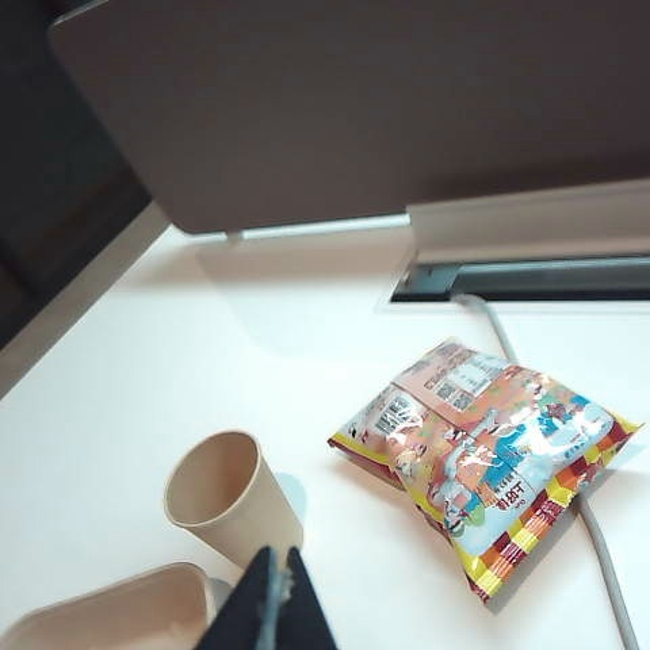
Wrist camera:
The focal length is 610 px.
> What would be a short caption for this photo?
Cup and colorful packet on white table
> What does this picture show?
A tan cup, a colorful snack-style packet and part of a tan tray sit on a white table, with a gray cable running under the packet and a large dark panel behind them.
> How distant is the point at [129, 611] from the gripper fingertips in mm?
Measured from the fingertips, the point at [129, 611] is 416 mm away.
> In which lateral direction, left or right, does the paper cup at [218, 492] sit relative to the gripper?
To line up with the paper cup at [218, 492], the gripper must shift left.
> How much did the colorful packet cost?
The photo doesn't show what it cost.
